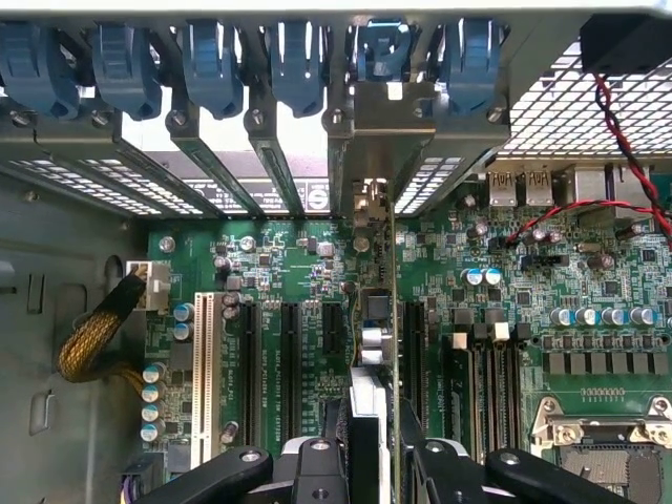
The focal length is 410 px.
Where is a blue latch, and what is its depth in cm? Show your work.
Pixel: (209, 62)
Opposite edges: (184, 73), (238, 64)
Apparent size = sqrt((238 - 184)^2 + (73 - 64)^2) = 55 px
True size ≈ 1.2 cm
Depth = focal length * true size / apparent size = 410 * 1.2 / 55 = 8.9 cm
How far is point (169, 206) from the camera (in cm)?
18.7
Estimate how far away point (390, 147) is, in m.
0.115
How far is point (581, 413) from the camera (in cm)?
20.5
